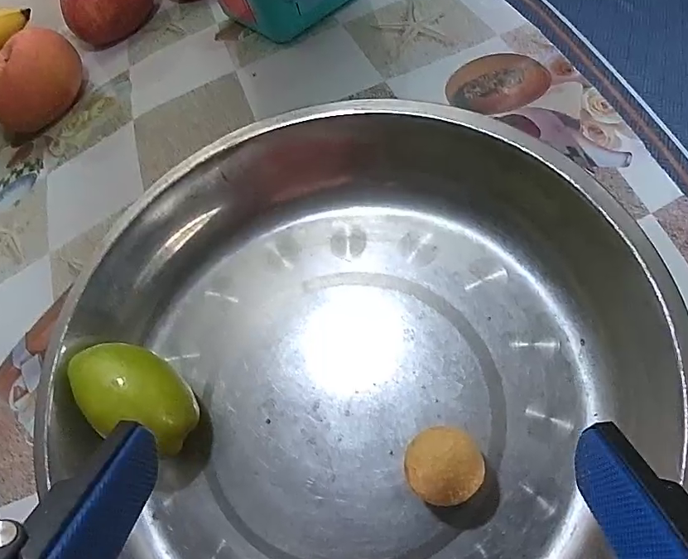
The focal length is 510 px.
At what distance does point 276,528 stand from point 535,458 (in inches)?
3.74

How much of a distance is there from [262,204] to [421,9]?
0.154 m

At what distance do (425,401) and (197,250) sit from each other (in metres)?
0.113

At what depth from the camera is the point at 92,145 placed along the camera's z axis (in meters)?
0.274

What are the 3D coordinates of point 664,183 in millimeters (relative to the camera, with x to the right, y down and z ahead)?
(137, -42, 184)

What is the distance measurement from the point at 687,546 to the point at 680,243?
0.151 meters

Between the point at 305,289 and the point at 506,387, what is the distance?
8.7 centimetres

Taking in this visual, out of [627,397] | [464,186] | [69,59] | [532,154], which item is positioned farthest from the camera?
[69,59]

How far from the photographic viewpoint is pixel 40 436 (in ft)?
0.547

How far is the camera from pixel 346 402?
0.181 metres

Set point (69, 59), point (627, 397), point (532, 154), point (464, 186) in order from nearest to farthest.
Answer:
point (627, 397)
point (532, 154)
point (464, 186)
point (69, 59)

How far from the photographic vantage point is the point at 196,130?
10.03 inches

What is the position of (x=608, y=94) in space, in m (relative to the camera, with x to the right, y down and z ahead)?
(0.127, -0.090, 0.209)

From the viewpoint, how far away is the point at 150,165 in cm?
25.2

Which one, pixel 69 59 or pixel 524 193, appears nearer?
pixel 524 193

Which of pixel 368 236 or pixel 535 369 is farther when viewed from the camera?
pixel 368 236

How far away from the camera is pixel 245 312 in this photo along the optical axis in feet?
0.670

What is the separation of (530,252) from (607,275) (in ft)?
0.108

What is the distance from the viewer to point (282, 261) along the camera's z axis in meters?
0.209

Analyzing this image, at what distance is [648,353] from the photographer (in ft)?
0.456

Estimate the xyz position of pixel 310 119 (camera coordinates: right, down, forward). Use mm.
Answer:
(-14, -64, 196)

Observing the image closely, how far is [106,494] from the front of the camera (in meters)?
0.082
